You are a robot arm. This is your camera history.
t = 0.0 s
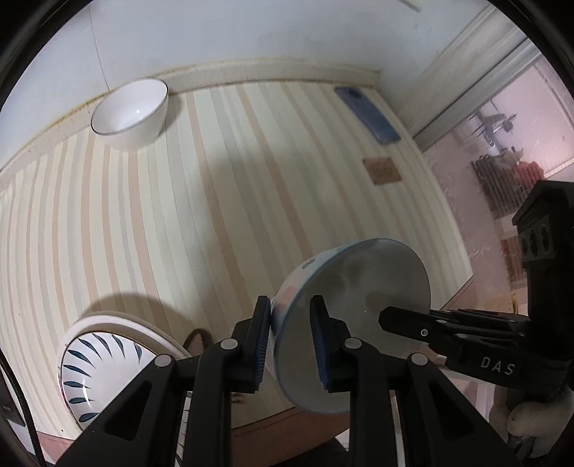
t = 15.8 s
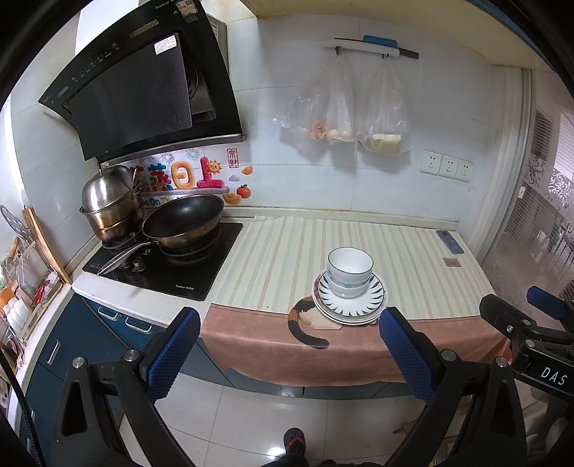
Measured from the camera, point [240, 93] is 63.3 cm away.
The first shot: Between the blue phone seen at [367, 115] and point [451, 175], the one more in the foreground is the blue phone seen at [367, 115].
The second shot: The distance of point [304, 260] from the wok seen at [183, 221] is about 48.5 cm.
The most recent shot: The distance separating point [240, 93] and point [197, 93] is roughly 16.0 cm.
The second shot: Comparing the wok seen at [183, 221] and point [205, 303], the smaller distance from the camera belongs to point [205, 303].
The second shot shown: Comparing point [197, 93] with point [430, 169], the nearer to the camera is point [197, 93].
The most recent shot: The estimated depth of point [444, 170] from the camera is 68.5 cm.
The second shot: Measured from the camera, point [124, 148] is 69.8 cm away.
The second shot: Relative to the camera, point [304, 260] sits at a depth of 71.6 cm.
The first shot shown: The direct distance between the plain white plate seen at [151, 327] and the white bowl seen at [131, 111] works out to 31.9 cm.
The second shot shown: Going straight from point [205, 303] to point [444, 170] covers 98.8 cm.
